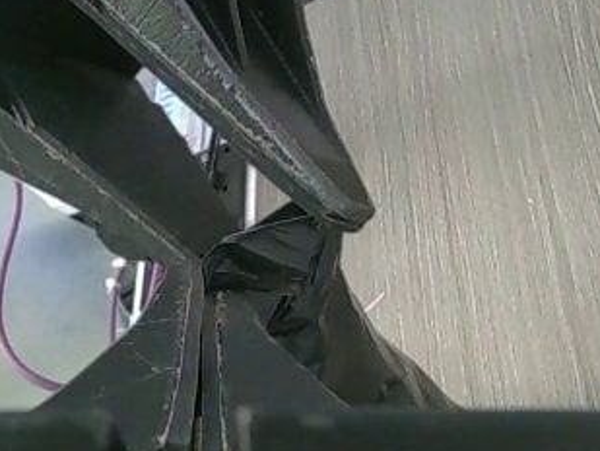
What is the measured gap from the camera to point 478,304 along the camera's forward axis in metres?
0.50

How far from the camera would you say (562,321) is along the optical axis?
466 millimetres

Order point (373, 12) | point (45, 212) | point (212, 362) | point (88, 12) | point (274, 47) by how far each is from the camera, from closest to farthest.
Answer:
point (212, 362) < point (88, 12) < point (274, 47) < point (373, 12) < point (45, 212)

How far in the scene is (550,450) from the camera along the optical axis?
0.116 feet

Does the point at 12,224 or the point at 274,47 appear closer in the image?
the point at 274,47

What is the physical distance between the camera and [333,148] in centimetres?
16.3

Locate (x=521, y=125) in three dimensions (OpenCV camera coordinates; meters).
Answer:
(0.150, -0.069, 0.538)

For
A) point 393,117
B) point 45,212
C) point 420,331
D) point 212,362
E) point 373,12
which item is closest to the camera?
point 212,362

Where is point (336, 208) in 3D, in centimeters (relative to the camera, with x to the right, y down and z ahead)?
(0.7, -0.3, 15.2)

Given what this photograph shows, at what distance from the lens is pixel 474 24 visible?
59.7cm

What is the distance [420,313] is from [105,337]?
0.29 metres

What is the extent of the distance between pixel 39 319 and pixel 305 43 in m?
0.62

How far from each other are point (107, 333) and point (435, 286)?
304 millimetres

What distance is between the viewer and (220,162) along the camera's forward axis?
26.43 inches

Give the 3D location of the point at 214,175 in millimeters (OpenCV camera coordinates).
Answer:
(-76, -44, 662)

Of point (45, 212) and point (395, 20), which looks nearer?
point (395, 20)

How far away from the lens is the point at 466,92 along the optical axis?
22.60 inches

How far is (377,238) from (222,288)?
0.43 m

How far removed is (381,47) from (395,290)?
22.0 centimetres

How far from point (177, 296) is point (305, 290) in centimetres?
4.0

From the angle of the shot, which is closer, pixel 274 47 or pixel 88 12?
pixel 88 12

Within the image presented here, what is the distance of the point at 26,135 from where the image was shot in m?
0.15

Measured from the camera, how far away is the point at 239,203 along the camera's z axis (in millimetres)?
639
